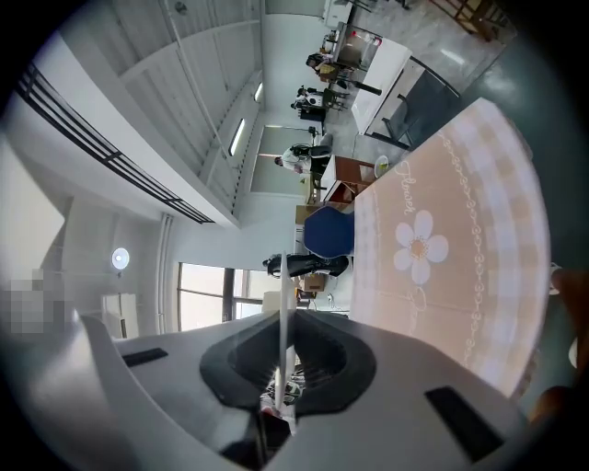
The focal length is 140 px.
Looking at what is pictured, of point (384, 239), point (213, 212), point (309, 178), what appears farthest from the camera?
point (309, 178)

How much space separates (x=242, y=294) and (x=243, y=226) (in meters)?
1.990

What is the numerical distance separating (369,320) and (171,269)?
5.000 metres

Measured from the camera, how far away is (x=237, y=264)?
3.656 metres

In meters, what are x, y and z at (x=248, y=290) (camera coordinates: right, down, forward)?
(-1.380, 1.510, 3.808)

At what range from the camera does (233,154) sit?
250.8 centimetres

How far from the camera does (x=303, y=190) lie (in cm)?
423.4

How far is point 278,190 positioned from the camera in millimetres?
4181

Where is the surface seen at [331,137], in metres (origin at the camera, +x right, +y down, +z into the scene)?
(1.180, -3.280, 3.853)

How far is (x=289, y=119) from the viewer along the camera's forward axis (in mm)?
4711

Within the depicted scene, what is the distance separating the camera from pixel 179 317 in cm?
331.6

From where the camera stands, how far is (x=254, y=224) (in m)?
3.835

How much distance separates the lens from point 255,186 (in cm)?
417.3

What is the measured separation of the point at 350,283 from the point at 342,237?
113.6 centimetres

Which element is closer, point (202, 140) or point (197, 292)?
point (202, 140)

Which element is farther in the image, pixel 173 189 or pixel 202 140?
pixel 202 140

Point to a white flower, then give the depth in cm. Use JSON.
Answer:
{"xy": [419, 244], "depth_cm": 27.0}

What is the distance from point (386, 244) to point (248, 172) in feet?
15.352
